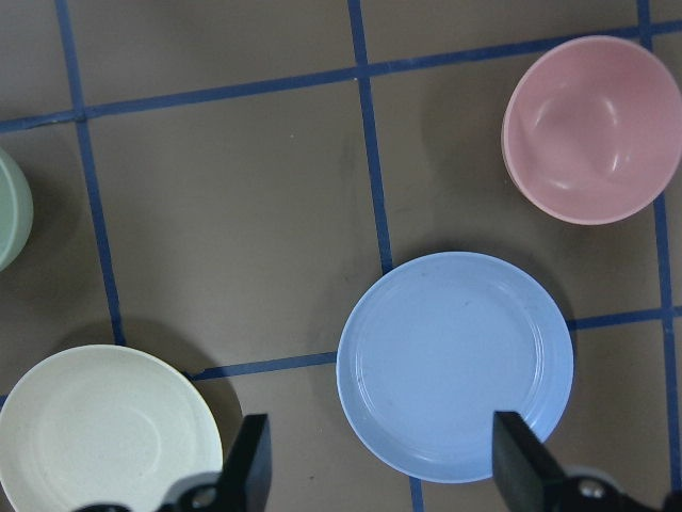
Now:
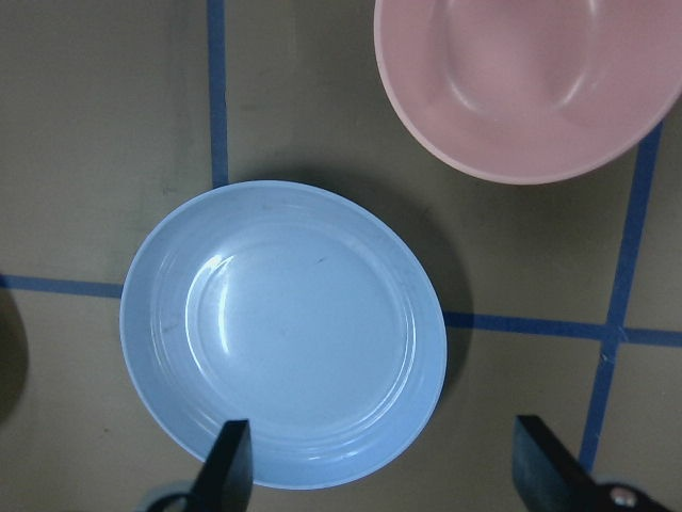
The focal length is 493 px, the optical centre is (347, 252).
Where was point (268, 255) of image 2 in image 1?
[429, 307]
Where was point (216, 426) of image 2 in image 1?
[407, 447]
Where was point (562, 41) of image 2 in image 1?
[595, 138]
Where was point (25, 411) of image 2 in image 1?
hidden
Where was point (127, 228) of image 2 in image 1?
[321, 310]
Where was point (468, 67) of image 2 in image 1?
[542, 162]
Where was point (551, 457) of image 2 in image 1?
on the gripper
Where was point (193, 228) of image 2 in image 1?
[378, 298]
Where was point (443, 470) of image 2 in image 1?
[578, 443]
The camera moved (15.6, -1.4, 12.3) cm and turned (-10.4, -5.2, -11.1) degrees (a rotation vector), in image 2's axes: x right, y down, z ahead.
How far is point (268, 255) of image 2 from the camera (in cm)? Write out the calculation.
Same point in image 1: (429, 307)
Lens distortion: small
With the camera's turn undone = (429, 307) rotated by (10.4, 5.2, 11.1) degrees = (471, 237)
Parallax in x = 471 - 268 = 203 px
Pixels from centre = 471 - 347 = 124 px
Depth = (focal length * move right - pixels from centre * move ahead) / parallax = (493 * 15.6 - 124 * 12.3) / 203 = (7690.8 - 1525.2) / 203 = 6165.6 / 203 = 30.4 cm
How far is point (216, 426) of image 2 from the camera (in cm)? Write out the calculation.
Same point in image 1: (407, 447)
Lens distortion: small
With the camera's turn undone = (407, 447) rotated by (10.4, 5.2, 11.1) degrees = (419, 363)
Parallax in x = 419 - 216 = 203 px
Pixels from centre = 419 - 347 = 72 px
Depth = (focal length * move right - pixels from centre * move ahead) / parallax = (493 * 15.6 - 72 * 12.3) / 203 = (7690.8 - 885.6) / 203 = 6805.2 / 203 = 33.5 cm
